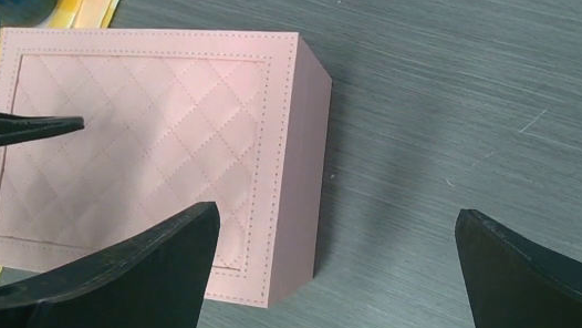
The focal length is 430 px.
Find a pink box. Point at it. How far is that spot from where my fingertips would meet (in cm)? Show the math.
Where the fingertips would meet: at (334, 218), depth ≈ 14.9 cm
Pink box: at (197, 115), depth ≈ 27.8 cm
Ahead = object depth - fingertip depth = 27.8 - 14.9 = 12.9 cm
Right of the fingertips ≈ -9.1 cm
Down from the fingertips ≈ -5.0 cm
Distance = sqrt(ahead^2 + right^2 + down^2) = sqrt(12.9^2 + (-9.1)^2 + (-5.0)^2) = 16.6 cm
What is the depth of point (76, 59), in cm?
30.1
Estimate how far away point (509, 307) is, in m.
0.10
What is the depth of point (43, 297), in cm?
7.1
